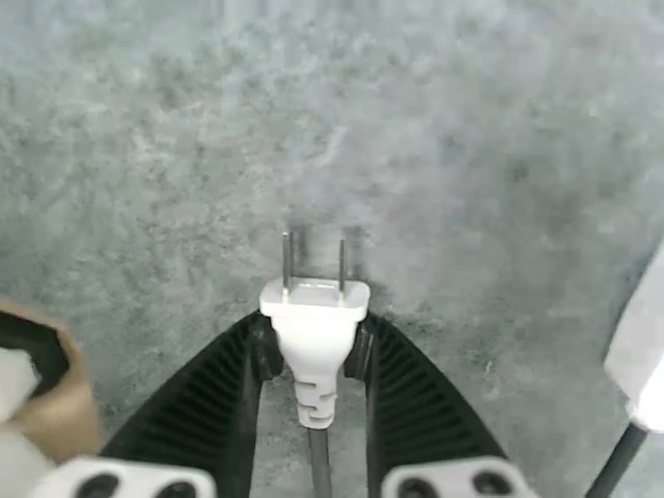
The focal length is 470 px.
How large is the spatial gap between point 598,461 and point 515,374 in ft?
0.161

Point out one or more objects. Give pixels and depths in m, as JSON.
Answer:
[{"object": "white two-prong plug", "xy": [314, 310], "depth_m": 0.104}]

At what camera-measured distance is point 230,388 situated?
9.4cm

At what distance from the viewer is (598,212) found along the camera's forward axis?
4.41 inches

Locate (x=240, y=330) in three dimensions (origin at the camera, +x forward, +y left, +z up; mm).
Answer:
(109, 24, -19)

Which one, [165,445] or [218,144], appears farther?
[218,144]

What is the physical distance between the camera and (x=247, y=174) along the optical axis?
105 mm

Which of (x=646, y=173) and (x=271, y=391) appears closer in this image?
(x=646, y=173)

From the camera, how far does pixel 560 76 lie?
0.099m

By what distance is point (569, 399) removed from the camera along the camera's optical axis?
13.7 centimetres

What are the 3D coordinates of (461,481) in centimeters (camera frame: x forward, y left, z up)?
(7.3, -1.9, -3.6)

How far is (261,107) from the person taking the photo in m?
0.099

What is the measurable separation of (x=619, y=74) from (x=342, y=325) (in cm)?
8.0

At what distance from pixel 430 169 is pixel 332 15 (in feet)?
0.125

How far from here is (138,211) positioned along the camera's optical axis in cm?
10.8

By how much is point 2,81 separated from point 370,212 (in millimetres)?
81

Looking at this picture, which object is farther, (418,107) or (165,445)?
(418,107)

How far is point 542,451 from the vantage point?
0.480ft
